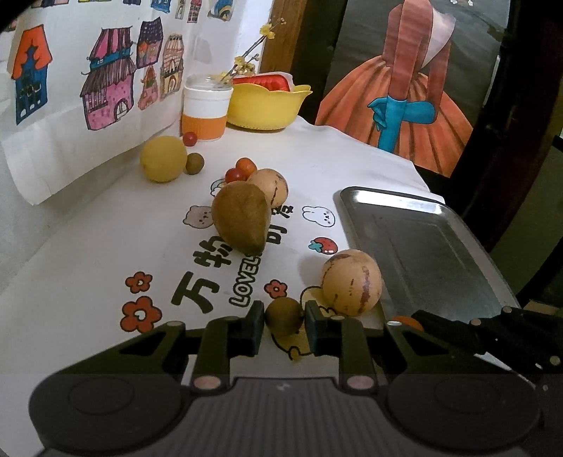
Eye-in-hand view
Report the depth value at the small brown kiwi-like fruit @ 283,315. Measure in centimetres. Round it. Roughly 15 cm
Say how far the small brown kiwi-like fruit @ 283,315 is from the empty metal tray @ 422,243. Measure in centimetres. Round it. Roughly 24 cm
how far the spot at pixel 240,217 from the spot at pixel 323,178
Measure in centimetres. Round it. Roughly 22 cm
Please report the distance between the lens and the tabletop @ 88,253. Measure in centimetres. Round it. Roughly 18 cm
